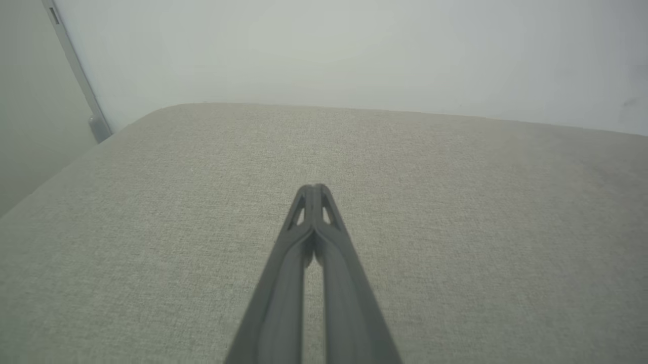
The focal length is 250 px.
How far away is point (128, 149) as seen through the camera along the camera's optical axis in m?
0.343

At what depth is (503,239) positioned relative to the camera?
22.6 centimetres

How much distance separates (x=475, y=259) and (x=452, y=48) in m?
0.532

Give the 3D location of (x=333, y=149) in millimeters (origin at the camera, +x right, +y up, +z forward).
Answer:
(14, 34, 337)

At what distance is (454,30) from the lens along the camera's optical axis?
54.1 centimetres

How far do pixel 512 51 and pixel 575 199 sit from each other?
0.446 meters

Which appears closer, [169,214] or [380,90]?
[169,214]

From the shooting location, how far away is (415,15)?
53.2 centimetres

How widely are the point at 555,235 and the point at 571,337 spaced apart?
0.314 ft

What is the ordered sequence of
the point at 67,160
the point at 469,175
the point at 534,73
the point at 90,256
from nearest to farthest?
the point at 90,256 → the point at 469,175 → the point at 534,73 → the point at 67,160

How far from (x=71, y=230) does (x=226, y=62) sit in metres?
0.525

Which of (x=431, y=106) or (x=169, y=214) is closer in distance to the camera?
(x=169, y=214)

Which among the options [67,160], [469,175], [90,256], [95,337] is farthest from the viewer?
[67,160]

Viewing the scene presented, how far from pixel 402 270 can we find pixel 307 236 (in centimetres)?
15.6

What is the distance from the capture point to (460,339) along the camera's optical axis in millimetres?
169

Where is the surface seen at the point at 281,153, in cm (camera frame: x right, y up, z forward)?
(-5.5, 2.7, 32.6)

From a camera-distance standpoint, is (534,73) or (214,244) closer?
(214,244)

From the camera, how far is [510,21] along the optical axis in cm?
52.0

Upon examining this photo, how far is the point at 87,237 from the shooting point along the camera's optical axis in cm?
21.8

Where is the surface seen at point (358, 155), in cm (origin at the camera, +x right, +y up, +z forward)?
(4.6, 2.4, 32.6)

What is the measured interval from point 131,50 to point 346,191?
721mm

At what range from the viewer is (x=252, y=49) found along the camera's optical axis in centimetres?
60.2

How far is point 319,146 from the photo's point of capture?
341 millimetres
